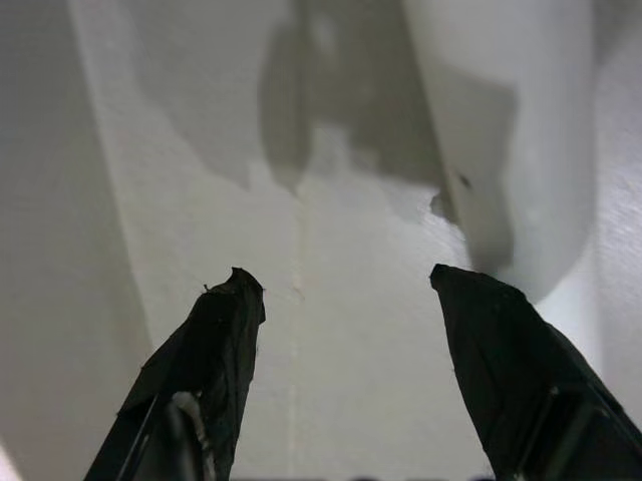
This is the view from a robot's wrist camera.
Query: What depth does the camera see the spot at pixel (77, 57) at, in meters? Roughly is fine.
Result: 0.15
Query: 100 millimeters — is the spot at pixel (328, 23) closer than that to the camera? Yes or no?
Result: no
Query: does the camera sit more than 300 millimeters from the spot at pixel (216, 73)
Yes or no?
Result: no
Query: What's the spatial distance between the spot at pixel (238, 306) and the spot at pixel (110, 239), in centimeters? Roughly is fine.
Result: 13
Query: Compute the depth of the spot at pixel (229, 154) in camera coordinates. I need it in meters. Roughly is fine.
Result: 0.16
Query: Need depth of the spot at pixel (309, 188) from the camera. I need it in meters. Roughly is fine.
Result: 0.16
